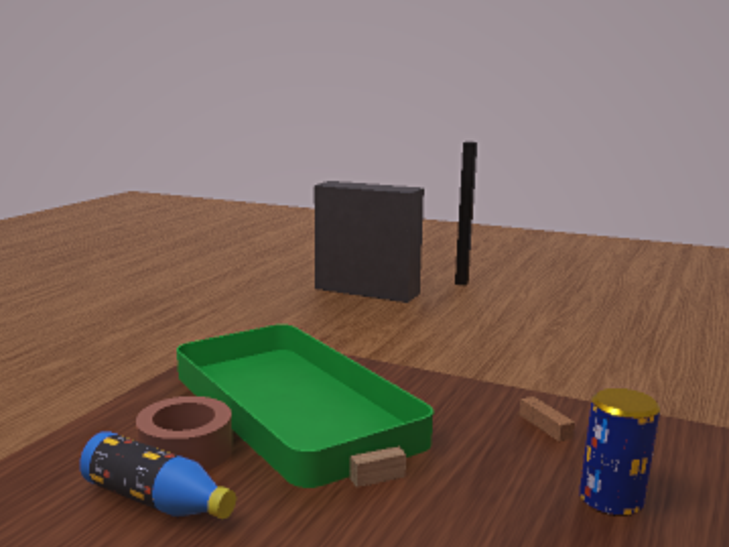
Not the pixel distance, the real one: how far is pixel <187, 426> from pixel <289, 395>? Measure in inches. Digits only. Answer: 6.7
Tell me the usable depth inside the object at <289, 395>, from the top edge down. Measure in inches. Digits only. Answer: 1.7
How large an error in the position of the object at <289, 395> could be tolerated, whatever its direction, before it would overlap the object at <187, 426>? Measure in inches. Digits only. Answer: 0.6
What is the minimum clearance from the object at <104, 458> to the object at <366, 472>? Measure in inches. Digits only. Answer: 5.7
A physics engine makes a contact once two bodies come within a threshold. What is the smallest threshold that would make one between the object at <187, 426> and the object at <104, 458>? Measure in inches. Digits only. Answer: 0.6
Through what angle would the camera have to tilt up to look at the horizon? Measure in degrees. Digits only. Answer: 16
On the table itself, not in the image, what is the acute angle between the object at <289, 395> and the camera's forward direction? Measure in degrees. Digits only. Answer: 35
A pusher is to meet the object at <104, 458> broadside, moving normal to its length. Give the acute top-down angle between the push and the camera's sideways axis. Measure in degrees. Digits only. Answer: 61
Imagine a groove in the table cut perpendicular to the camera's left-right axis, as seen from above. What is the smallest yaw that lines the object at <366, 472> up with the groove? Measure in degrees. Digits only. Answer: 66
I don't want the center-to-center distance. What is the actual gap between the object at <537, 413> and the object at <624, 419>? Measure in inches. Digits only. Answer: 4.0
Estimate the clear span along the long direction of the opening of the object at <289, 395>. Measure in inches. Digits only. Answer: 15.3
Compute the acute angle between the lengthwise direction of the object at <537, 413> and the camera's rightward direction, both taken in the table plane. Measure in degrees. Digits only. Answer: 64
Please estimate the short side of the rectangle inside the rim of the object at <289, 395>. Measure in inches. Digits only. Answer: 7.7
